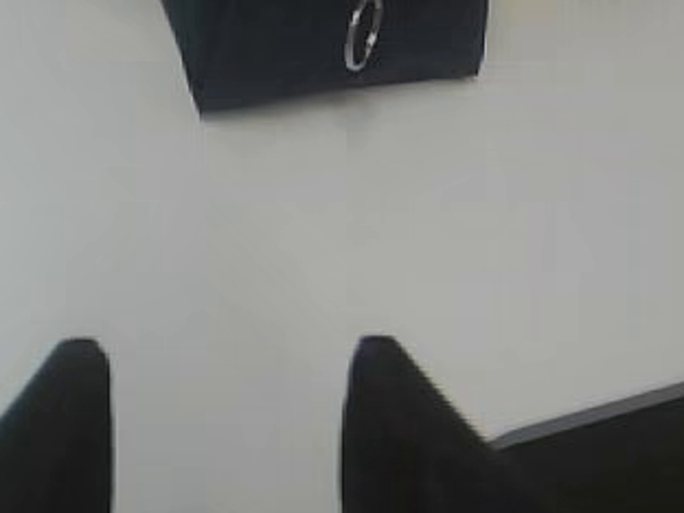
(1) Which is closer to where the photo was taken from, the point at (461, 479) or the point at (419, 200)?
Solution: The point at (461, 479)
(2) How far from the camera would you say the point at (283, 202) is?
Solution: ~397 mm
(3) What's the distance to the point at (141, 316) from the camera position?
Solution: ~366 mm
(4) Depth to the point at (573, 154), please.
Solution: ~426 mm
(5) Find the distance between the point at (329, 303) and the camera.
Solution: ~378 mm
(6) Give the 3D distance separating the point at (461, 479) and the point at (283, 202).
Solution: ~308 mm
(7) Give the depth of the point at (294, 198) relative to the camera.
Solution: ~399 mm
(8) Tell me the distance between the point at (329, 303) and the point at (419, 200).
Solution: ~57 mm
